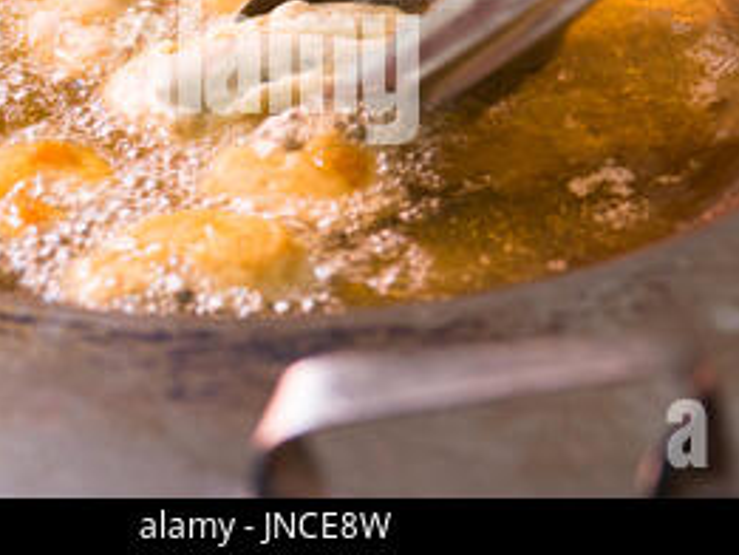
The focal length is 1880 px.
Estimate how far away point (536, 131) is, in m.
0.63
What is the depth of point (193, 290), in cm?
54.8
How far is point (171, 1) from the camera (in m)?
0.69
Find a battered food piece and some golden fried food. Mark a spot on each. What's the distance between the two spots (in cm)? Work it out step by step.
Battered food piece: pixel (253, 63), depth ≈ 62.6 cm
Golden fried food: pixel (191, 259), depth ≈ 55.2 cm
Offset across the image ≈ 6.1 cm
Depth offset = 62.6 − 55.2 = 7.4 cm
Distance = √(offset across the image² + depth offset²) = √(6.1² + 7.4²) = 9.6 cm
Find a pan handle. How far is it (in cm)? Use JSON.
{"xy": [468, 389], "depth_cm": 45.6}
